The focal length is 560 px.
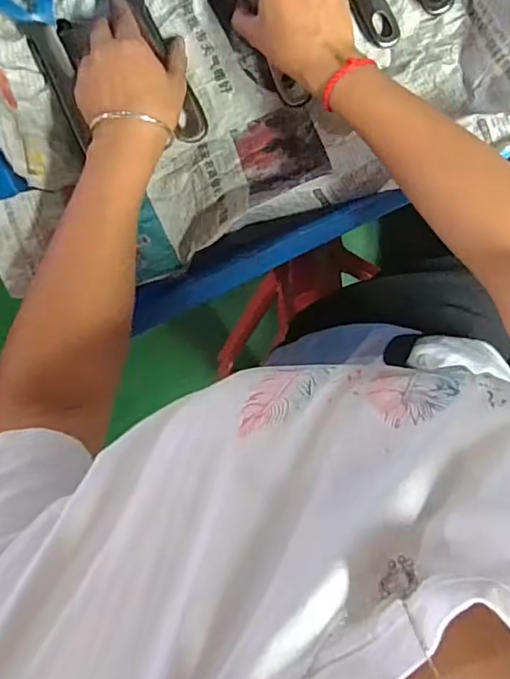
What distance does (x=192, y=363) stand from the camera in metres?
1.184

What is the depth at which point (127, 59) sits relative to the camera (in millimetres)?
419

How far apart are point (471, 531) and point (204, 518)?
104 mm

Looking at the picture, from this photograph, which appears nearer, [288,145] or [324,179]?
[324,179]

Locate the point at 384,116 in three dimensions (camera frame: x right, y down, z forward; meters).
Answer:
(0.090, -0.156, 0.362)

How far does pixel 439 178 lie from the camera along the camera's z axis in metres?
0.350

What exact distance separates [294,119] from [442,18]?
162 millimetres

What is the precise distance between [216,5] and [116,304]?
0.276 m

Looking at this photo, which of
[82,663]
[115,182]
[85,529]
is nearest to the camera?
[82,663]

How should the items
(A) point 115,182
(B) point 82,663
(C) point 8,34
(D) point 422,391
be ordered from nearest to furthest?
(B) point 82,663, (D) point 422,391, (A) point 115,182, (C) point 8,34

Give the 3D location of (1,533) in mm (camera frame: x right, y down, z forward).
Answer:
(-108, 80, 296)

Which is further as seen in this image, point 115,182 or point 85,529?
point 115,182

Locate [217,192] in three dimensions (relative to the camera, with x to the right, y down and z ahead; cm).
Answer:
(-3.3, -13.5, 50.4)

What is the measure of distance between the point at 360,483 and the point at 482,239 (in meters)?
0.184

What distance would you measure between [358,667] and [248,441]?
0.104m

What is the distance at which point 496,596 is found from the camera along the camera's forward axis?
0.185m

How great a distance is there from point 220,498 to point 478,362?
0.301 meters

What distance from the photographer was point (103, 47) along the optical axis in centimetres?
43.3

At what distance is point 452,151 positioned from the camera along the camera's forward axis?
34.1cm

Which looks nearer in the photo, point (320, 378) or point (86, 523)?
point (86, 523)

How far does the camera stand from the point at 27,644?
227 millimetres

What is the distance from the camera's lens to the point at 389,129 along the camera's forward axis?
0.363 m

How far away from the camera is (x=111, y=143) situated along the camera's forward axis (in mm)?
426
